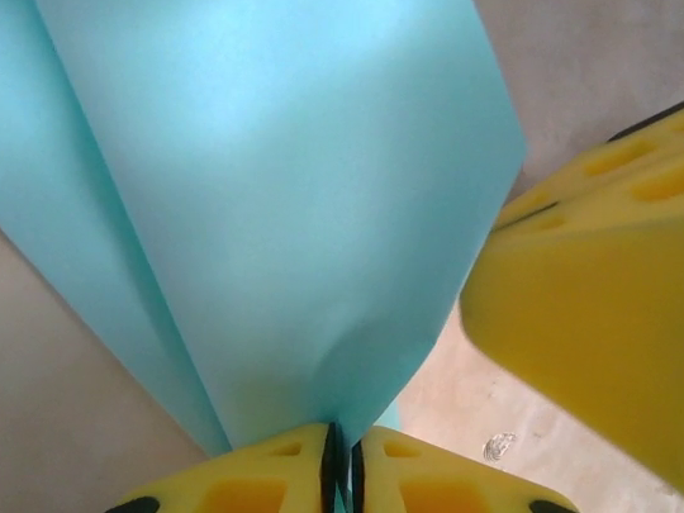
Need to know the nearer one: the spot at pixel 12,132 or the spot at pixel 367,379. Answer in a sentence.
In the depth comparison of the spot at pixel 12,132 and the spot at pixel 367,379, the closer one is the spot at pixel 12,132.
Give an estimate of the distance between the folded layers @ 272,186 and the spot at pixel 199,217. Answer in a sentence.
The real-world distance between the folded layers @ 272,186 and the spot at pixel 199,217 is approximately 1.4 cm.
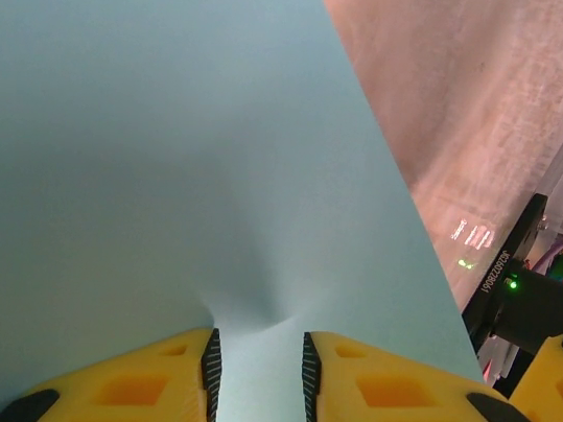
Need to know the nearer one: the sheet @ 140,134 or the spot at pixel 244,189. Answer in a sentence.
In the depth comparison of the sheet @ 140,134 and the spot at pixel 244,189, the closer one is the sheet @ 140,134.
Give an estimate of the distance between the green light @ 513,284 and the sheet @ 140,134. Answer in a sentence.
The real-world distance between the green light @ 513,284 and the sheet @ 140,134 is approximately 35.5 cm.
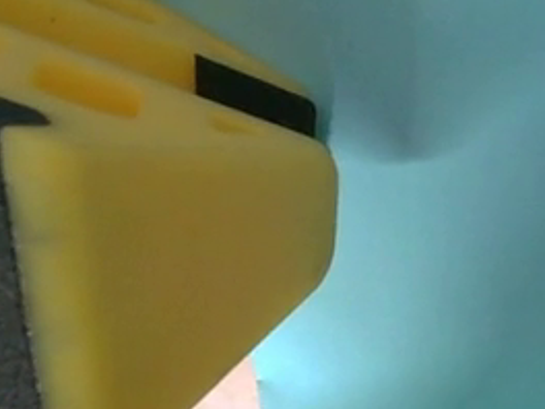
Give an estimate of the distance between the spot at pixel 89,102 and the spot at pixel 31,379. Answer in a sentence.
The real-world distance between the spot at pixel 89,102 and the spot at pixel 31,379 is approximately 2.6 cm.
